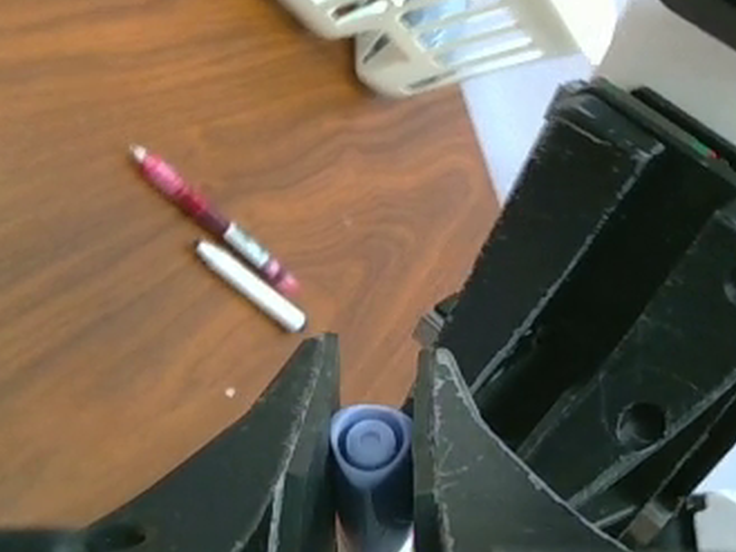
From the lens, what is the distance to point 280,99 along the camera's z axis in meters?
0.503

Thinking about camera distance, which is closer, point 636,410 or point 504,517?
point 504,517

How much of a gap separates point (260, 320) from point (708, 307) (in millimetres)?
312

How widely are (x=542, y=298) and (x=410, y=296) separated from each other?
0.421 metres

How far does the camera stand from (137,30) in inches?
16.19

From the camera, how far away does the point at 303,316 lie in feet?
1.521

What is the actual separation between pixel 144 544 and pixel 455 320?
0.113 meters

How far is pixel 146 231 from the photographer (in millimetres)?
387

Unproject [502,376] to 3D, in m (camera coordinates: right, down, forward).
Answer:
(0.029, 0.021, 0.185)

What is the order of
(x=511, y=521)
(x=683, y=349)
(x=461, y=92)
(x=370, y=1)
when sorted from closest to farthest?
(x=511, y=521) → (x=683, y=349) → (x=370, y=1) → (x=461, y=92)

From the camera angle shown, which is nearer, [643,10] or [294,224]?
[643,10]

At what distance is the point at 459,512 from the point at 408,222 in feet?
1.768

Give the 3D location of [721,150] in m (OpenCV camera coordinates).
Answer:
(0.071, -0.025, 0.168)

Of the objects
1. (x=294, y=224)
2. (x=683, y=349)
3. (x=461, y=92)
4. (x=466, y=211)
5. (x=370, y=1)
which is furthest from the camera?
(x=461, y=92)

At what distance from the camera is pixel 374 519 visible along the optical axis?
11.9 centimetres

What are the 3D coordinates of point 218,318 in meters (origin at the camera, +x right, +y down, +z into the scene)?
(-0.070, 0.019, 0.417)

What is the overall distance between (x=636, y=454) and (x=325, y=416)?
3.02 inches

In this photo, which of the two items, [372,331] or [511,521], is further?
[372,331]

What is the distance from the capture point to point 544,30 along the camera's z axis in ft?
1.633

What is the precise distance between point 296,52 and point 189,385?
0.767 ft

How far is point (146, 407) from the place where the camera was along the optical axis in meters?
0.366

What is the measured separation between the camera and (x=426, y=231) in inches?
25.03

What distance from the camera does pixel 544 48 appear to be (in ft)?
1.701
